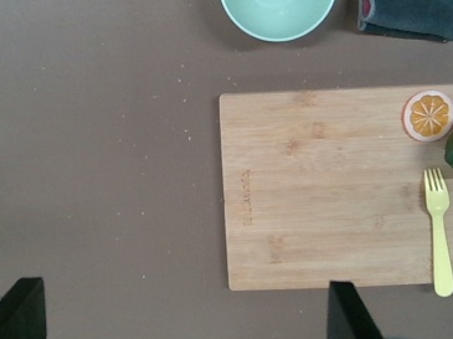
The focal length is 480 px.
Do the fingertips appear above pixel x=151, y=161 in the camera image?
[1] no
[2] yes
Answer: [1]
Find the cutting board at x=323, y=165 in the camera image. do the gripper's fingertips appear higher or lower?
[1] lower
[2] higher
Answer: [1]
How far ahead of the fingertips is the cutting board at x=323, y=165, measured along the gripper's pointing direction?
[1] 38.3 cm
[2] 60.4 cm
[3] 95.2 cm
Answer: [1]
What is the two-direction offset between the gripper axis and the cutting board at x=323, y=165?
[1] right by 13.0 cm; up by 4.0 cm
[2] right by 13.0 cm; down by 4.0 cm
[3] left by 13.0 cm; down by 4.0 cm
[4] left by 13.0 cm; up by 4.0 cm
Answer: [2]
